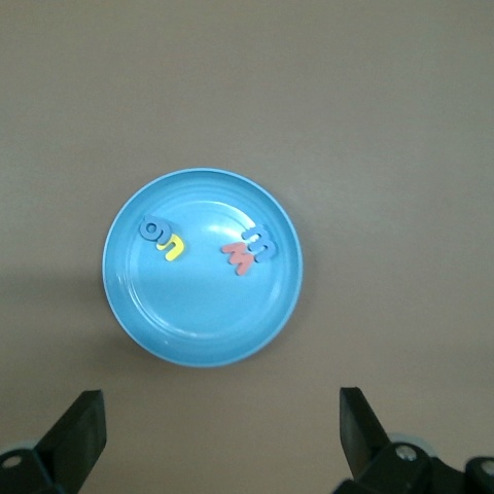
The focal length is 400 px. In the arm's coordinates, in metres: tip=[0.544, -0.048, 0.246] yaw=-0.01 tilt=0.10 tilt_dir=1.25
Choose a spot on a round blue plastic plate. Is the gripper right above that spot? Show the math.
Round blue plastic plate: pixel (202, 340)
Spot straight below the gripper: (229, 302)
Error right in the picture ~ -0.028 m
Error up in the picture ~ -0.038 m
Picture right, in the arm's axes = (cos(yaw), sin(yaw)) = (cos(-0.01), sin(-0.01)) = (1.000, -0.010)
Picture up, in the arm's axes = (-sin(yaw), cos(yaw)) = (0.010, 1.000)
Move = error right * picture right + error up * picture up = -0.028 * (1.000, -0.010) + (-0.038) * (0.010, 1.000) = (-0.028, -0.038) m
Target = tip + move = (0.544, -0.048) + (-0.028, -0.038) = (0.516, -0.086) m
Distance to move = sqrt((-0.028)**2 + (-0.038)**2) = 0.047 m
Lined up (within 0.02 m)? 0.047 >= 0.02, so no
